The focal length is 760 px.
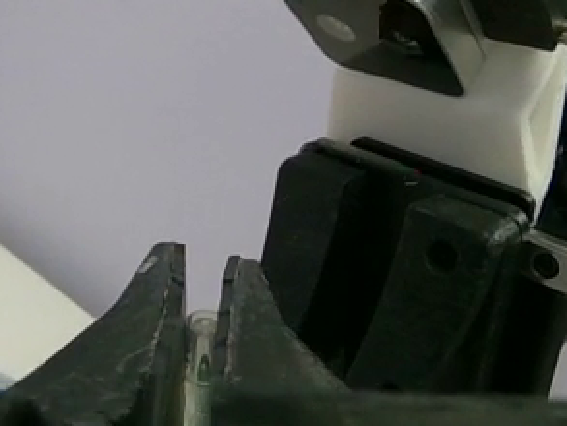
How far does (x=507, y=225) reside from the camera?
16.3cm

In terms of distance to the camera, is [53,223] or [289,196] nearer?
[289,196]

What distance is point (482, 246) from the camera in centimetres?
15.8

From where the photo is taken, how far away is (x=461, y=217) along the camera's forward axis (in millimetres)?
163

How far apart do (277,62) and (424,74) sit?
61.4cm

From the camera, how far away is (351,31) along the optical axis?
0.557 feet

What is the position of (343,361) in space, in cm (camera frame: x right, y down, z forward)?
(1.4, 3.6, 18.8)

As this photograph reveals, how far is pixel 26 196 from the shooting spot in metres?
0.895

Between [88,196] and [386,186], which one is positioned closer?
[386,186]

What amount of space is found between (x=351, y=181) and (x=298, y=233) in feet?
0.059

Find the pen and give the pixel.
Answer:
(196, 395)

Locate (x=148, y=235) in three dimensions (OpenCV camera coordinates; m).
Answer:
(-0.153, 0.025, 0.850)

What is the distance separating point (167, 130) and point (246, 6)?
0.159 metres

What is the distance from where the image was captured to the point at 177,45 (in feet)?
2.638

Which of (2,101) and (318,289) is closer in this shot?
(318,289)

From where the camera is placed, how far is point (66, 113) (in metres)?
0.860

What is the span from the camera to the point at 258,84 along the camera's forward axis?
0.781 meters

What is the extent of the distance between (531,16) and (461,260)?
5.2 cm
